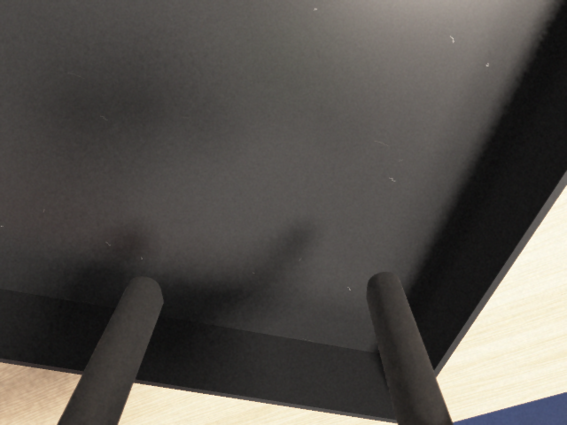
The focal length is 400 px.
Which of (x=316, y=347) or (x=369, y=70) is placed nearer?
(x=369, y=70)

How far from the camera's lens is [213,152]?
190mm

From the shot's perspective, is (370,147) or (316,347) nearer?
(370,147)

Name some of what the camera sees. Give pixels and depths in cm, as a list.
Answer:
- tray (270, 180): 19.7 cm

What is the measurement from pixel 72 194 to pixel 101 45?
7.8 centimetres

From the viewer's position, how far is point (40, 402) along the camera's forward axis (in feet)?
1.003

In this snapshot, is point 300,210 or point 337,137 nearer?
point 337,137

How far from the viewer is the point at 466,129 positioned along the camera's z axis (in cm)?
18.1

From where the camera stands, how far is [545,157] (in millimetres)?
153

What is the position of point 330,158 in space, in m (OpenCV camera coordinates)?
(0.022, -0.026, 0.190)

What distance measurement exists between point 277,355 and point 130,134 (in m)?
0.152

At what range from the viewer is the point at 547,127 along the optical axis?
155 mm

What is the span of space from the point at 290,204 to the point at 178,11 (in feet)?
0.325

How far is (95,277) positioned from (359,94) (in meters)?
0.179

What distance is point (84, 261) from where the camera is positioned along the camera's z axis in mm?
227

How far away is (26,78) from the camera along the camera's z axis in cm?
17.3

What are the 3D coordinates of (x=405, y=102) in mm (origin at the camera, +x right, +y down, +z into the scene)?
(53, -48, 175)

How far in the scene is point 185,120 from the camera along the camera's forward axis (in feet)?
0.596
